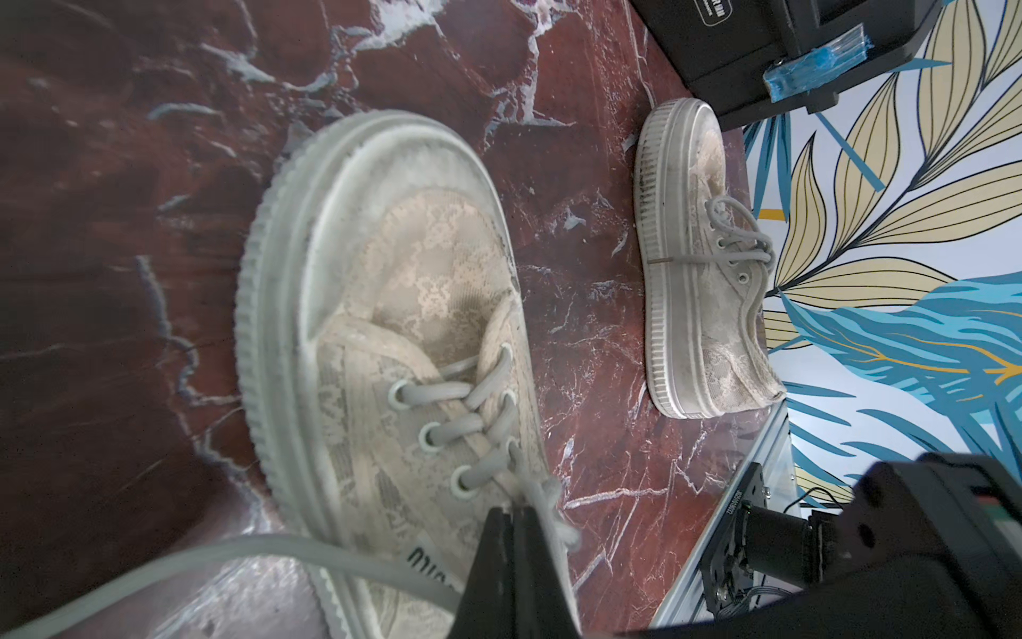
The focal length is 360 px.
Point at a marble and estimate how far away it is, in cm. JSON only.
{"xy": [161, 100], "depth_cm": 10.9}
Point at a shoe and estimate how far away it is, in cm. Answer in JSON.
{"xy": [708, 260], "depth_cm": 27.1}
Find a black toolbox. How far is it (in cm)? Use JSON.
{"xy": [722, 41], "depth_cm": 33.1}
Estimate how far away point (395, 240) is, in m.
0.108
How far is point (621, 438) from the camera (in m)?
0.274
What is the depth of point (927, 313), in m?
0.488
